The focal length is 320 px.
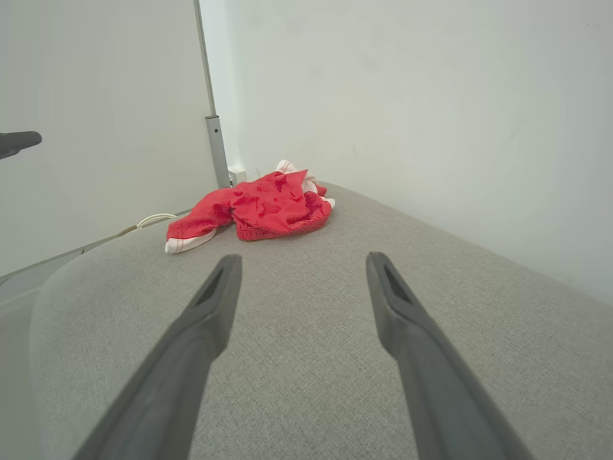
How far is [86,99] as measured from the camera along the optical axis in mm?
832

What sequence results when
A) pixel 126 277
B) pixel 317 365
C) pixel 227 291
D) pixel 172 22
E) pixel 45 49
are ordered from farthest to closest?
pixel 172 22 > pixel 45 49 > pixel 126 277 > pixel 317 365 > pixel 227 291

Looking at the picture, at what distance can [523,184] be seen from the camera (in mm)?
470

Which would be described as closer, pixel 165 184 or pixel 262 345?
pixel 262 345

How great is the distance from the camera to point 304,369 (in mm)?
240

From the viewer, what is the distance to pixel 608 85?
0.36m

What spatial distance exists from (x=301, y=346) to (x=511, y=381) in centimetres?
16.3

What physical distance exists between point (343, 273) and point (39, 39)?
903 millimetres

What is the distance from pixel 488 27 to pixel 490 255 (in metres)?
0.33

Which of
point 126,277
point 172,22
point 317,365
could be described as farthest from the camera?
point 172,22

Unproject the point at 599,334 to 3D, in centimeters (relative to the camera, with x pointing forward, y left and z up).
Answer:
(25.9, -26.4, -9.3)

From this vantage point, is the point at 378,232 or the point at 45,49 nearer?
the point at 378,232

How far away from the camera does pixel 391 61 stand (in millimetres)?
592

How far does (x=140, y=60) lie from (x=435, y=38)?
77.1 centimetres

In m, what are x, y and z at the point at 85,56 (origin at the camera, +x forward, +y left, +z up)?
(0.801, 0.548, 0.429)

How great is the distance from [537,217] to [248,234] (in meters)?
0.43

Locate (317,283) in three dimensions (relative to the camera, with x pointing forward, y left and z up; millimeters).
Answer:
(324, -12, -56)

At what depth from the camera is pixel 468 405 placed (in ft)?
0.19

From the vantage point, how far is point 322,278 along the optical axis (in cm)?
33.2

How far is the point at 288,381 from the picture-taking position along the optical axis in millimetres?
232

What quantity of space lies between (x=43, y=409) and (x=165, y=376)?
0.956 ft

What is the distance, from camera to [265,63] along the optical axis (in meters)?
0.90

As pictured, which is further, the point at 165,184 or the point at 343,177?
the point at 165,184
